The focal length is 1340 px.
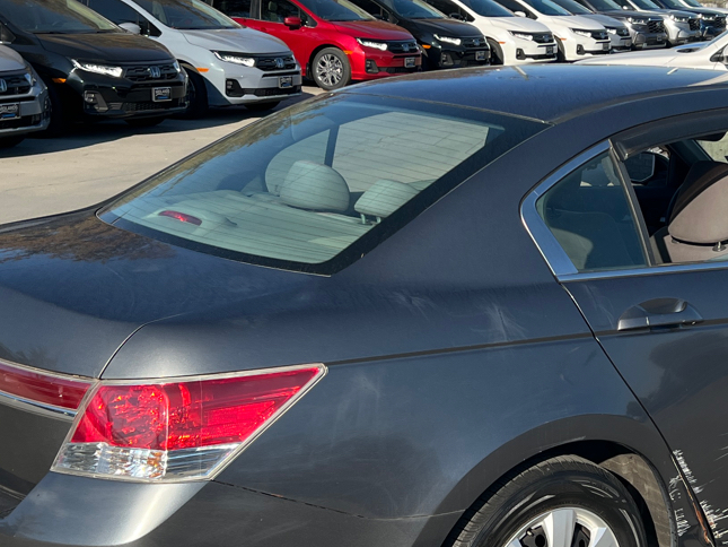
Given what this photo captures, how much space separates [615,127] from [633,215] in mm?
238

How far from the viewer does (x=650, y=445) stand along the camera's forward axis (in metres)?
3.21

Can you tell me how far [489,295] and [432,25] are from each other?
21.0 metres

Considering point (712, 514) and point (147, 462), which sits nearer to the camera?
point (147, 462)

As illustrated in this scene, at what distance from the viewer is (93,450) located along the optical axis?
111 inches

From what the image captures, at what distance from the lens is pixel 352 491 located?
2813mm

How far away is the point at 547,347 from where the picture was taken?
3057 millimetres

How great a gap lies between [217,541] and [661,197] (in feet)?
6.03

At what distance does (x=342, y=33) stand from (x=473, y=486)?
18.0m

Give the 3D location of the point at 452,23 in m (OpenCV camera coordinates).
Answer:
(1.59, -4.49, 24.14)

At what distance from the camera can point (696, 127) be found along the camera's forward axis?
11.9 ft

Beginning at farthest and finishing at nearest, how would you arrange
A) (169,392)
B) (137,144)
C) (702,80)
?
1. (137,144)
2. (702,80)
3. (169,392)

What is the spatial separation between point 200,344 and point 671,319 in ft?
3.90

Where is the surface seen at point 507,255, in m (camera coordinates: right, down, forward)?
(0.34, -0.04, 3.14)

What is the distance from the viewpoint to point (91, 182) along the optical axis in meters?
12.2

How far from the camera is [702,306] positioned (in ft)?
11.0

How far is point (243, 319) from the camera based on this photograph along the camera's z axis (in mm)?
2847

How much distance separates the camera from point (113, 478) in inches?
110

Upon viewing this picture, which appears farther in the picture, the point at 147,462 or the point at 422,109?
the point at 422,109

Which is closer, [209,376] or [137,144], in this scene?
[209,376]

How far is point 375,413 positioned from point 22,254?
108 centimetres

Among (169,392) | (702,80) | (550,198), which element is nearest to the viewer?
(169,392)

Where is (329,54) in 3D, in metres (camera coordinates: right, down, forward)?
(-0.51, -3.31, 20.61)
